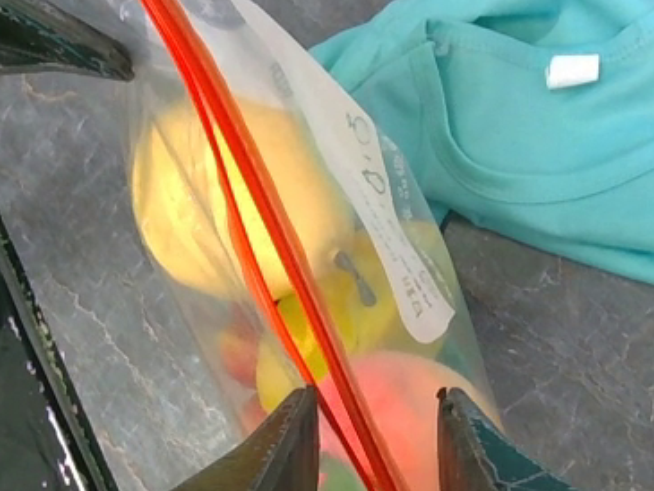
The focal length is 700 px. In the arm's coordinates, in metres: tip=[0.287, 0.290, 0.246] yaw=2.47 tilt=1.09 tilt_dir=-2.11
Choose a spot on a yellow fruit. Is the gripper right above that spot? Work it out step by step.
Yellow fruit: at (180, 203)
Spot straight below the gripper: (488, 425)
Gap right in the image ≈ -0.074 m
Gap up in the image ≈ 0.065 m
Image right, in the arm's axes = (cos(yaw), sin(yaw)) = (cos(2.47), sin(2.47)) = (-0.783, 0.622)
Image up, in the arm's axes = (-sin(yaw), cos(yaw)) = (-0.622, -0.783)
Move = gap right × image right + gap up × image up = -0.074 × (-0.783, 0.622) + 0.065 × (-0.622, -0.783) = (0.018, -0.097) m
Target = tip + move = (0.287, 0.290) + (0.018, -0.097) = (0.305, 0.193) m
Length of the move = √(0.018² + (-0.097)²) = 0.099 m
Lined up (within 0.02 m)? 0.099 ≥ 0.02, so no
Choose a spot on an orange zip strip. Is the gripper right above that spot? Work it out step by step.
Orange zip strip: at (208, 90)
Spot straight below the gripper: (488, 425)
Gap right in the image ≈ -0.036 m
Gap up in the image ≈ 0.069 m
Image right, in the arm's axes = (cos(yaw), sin(yaw)) = (cos(2.47), sin(2.47)) = (-0.783, 0.622)
Image up, in the arm's axes = (-sin(yaw), cos(yaw)) = (-0.622, -0.783)
Move = gap right × image right + gap up × image up = -0.036 × (-0.783, 0.622) + 0.069 × (-0.622, -0.783) = (-0.015, -0.076) m
Target = tip + move = (0.287, 0.290) + (-0.015, -0.076) = (0.272, 0.214) m
Length of the move = √((-0.015)² + (-0.076)²) = 0.077 m
Lined up (within 0.02 m)? 0.077 ≥ 0.02, so no
